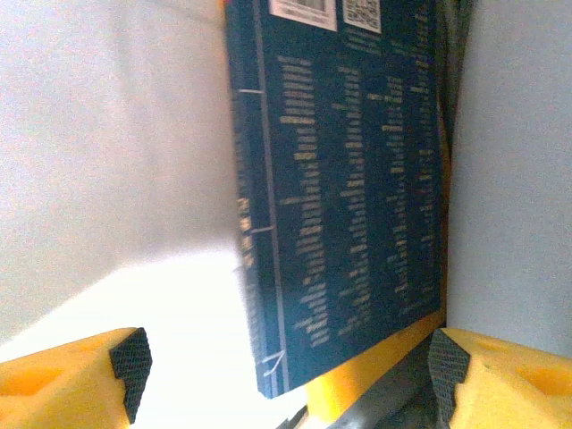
between the point at 30,336 and the point at 454,343 which is further from camera
=> point at 30,336
between the point at 515,387 and the point at 134,396 which is further from camera
=> point at 134,396
Kindly provide the distance between the point at 515,387 and the point at 79,360. I need it in cm.
=> 8
